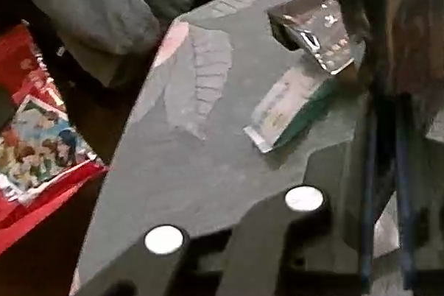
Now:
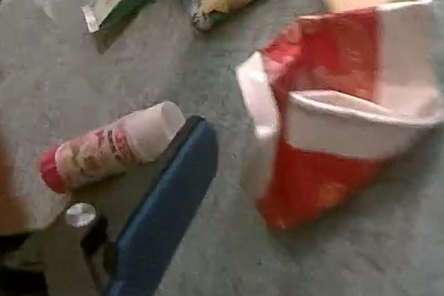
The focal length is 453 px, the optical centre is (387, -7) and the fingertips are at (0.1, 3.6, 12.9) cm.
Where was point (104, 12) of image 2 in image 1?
[274, 133]
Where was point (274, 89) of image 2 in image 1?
out of view
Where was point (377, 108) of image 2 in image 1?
out of view
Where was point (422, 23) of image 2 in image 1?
out of view
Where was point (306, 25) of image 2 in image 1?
out of view
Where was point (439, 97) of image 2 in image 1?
out of view
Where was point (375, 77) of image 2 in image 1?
out of view
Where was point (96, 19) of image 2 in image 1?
[266, 140]
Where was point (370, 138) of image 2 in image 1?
out of view
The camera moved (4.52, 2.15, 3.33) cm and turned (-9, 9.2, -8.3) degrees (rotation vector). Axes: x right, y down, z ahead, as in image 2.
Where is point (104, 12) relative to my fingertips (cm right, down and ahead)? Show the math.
Same point in image 1: (274, 133)
Lens distortion: too large to triangulate
Depth ≈ 23.3 cm
Right of the camera ≈ -17.0 cm
Down from the camera ≈ 1.1 cm
From the fingertips = (right, down, depth) - fingertips = (-17.0, 1.1, 23.3) - (0.1, 3.6, 12.9) = (-17.1, -2.5, 10.4) cm
Between the fingers? no
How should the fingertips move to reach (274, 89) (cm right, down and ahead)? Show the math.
Same point in image 1: out of view, so can't triangulate
Depth ≈ 12.8 cm
Right of the camera = (x - centre x) × depth / focal length = (274 - 387) × 12.8 / 453 = -3.2 cm
Down from the camera = (y - centre y) × depth / focal length = (89 - (-7)) × 12.8 / 453 = 2.7 cm
From the fingertips = (right, down, depth) - fingertips = (-3.2, 2.7, 12.8) - (0.1, 3.6, 12.9) = (-3.3, -0.9, -0.1) cm
Between the fingers? maybe
